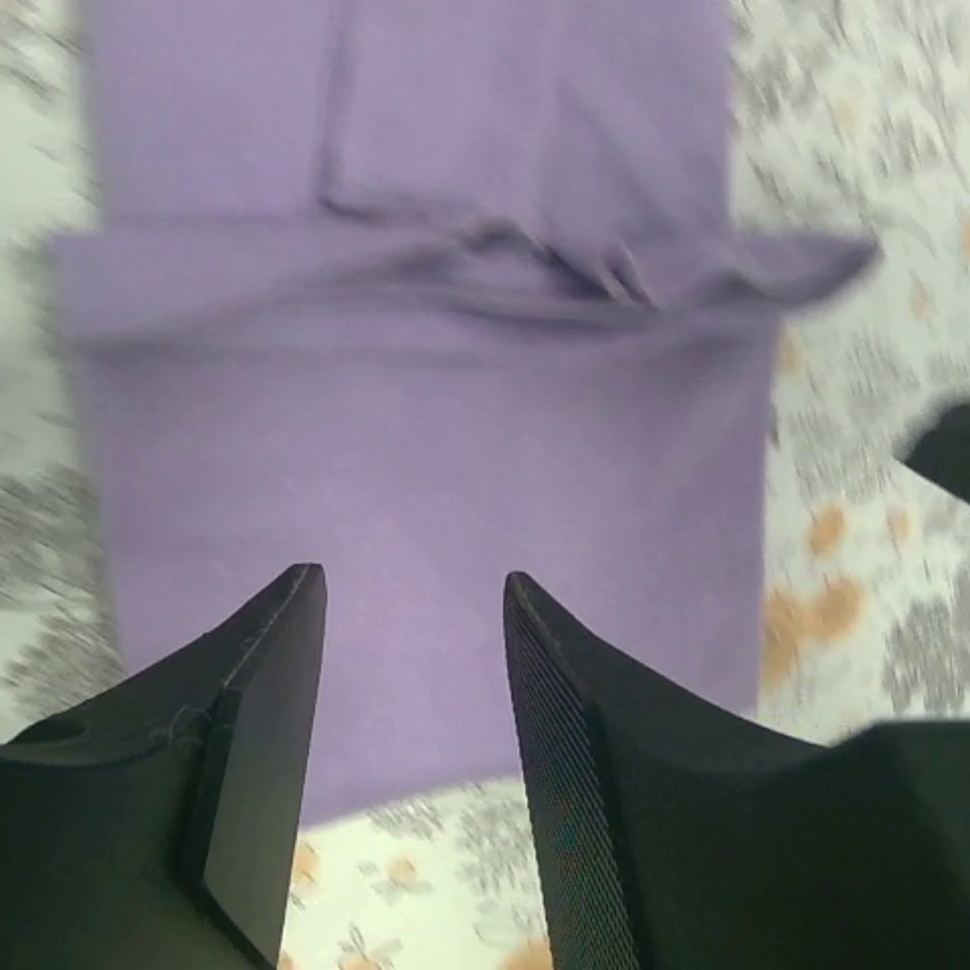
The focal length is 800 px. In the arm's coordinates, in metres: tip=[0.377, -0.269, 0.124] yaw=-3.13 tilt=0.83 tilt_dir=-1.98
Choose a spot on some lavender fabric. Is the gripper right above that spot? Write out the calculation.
Lavender fabric: at (445, 348)
Where the gripper would land: (271, 506)
Gap right in the image ~ 0.058 m
Gap up in the image ~ 0.049 m
Image right, in the arm's axes = (cos(yaw), sin(yaw)) = (cos(-3.13), sin(-3.13)) = (-1.000, -0.012)
Image up, in the arm's axes = (-sin(yaw), cos(yaw)) = (0.012, -1.000)
Move = gap right * image right + gap up * image up = 0.058 * (-1.000, -0.012) + 0.049 * (0.012, -1.000) = (-0.057, -0.050) m
Target = tip + move = (0.377, -0.269) + (-0.057, -0.050) = (0.320, -0.319) m
Length of the move = sqrt((-0.057)**2 + (-0.050)**2) = 0.076 m
Lined up (within 0.02 m)? 0.076 >= 0.02, so no
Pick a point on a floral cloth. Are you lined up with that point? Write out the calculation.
Floral cloth: at (912, 122)
Where the gripper would land: (271, 506)
Gap right in the image ~ 0.267 m
Gap up in the image ~ 0.147 m
Image right, in the arm's axes = (cos(yaw), sin(yaw)) = (cos(-3.13), sin(-3.13)) = (-1.000, -0.012)
Image up, in the arm's axes = (-sin(yaw), cos(yaw)) = (0.012, -1.000)
Move = gap right * image right + gap up * image up = 0.267 * (-1.000, -0.012) + 0.147 * (0.012, -1.000) = (-0.265, -0.150) m
Target = tip + move = (0.377, -0.269) + (-0.265, -0.150) = (0.112, -0.419) m
Length of the move = sqrt((-0.265)**2 + (-0.150)**2) = 0.305 m
Lined up (within 0.02 m)? 0.305 >= 0.02, so no
